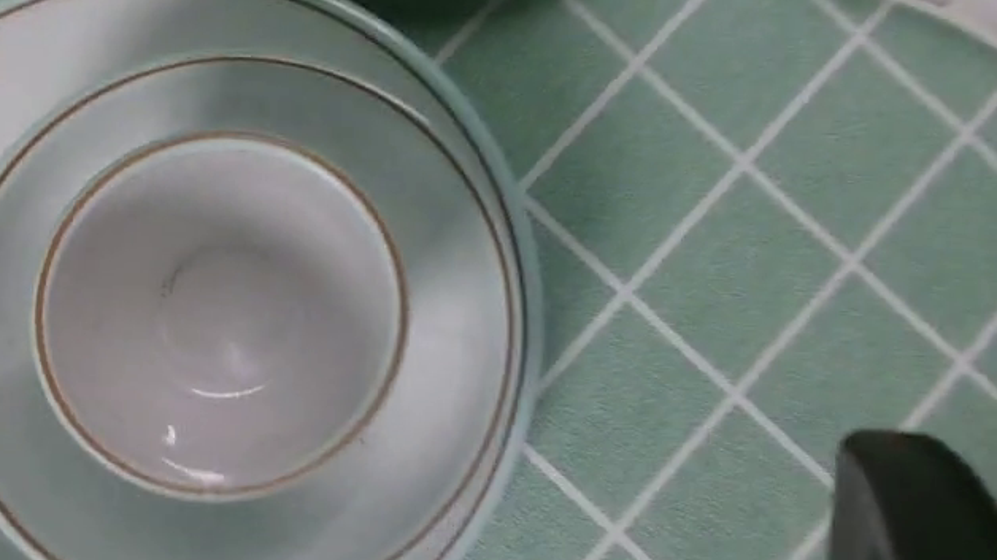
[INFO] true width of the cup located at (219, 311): 70 mm
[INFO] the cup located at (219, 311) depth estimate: 307 mm
